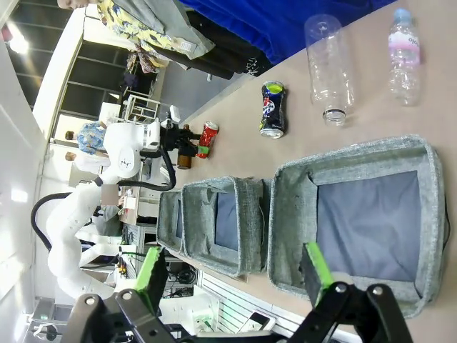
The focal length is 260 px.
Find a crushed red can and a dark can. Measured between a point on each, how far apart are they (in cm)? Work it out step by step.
Crushed red can: at (210, 128), depth ~ 86.1 cm
Dark can: at (272, 128), depth ~ 55.8 cm
Offset in the image plane ~ 16.9 cm
Depth offset = 86.1 - 55.8 = 30.3 cm
Total distance = sqrt(offset in the image plane**2 + depth offset**2) = sqrt(16.9**2 + 30.3**2) = 34.7 cm
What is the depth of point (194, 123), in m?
1.077
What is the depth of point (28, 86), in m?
4.142
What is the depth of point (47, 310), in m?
3.999
